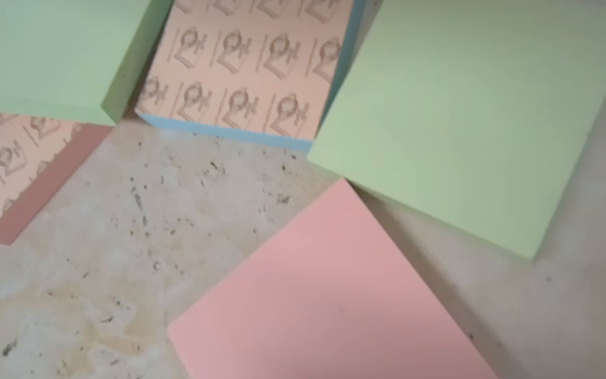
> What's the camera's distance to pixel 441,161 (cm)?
13.9 centimeters
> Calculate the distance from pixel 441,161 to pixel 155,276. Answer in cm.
10.8 centimeters
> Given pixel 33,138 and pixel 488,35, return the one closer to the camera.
pixel 488,35
